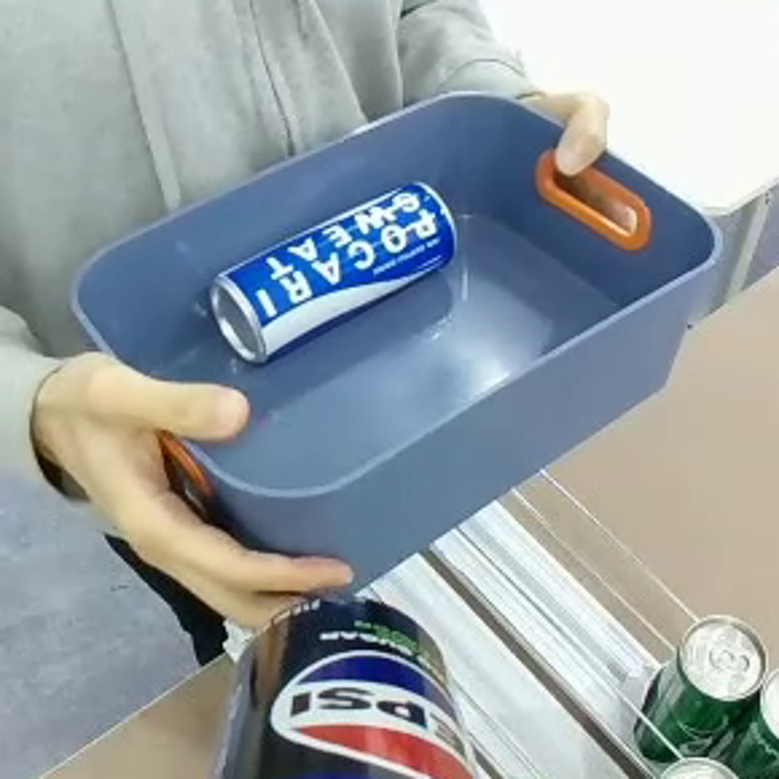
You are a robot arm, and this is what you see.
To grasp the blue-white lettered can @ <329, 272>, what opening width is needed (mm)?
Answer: 49 mm
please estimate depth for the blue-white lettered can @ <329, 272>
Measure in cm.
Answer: 49 cm
